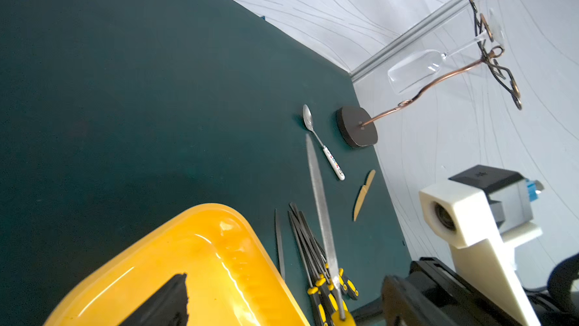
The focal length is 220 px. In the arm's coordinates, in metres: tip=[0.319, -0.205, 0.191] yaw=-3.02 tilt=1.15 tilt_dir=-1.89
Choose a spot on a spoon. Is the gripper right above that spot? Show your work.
Spoon: pixel (307, 117)
Where the gripper would land: (159, 292)
Gap right in the picture ≈ 0.207 m
Gap up in the picture ≈ 0.311 m
Picture right, in the arm's axes = (cos(yaw), sin(yaw)) = (cos(-3.02), sin(-3.02)) = (-0.993, -0.121)
Picture up, in the arm's axes = (-sin(yaw), cos(yaw)) = (0.121, -0.993)
Move = gap right × picture right + gap up × picture up = 0.207 × (-0.993, -0.121) + 0.311 × (0.121, -0.993) = (-0.168, -0.334) m
Target = tip + move = (0.319, -0.205) + (-0.168, -0.334) = (0.151, -0.539) m
Distance to move = √((-0.168)² + (-0.334)²) = 0.374 m
Lined up (within 0.02 m)? 0.374 ≥ 0.02, so no
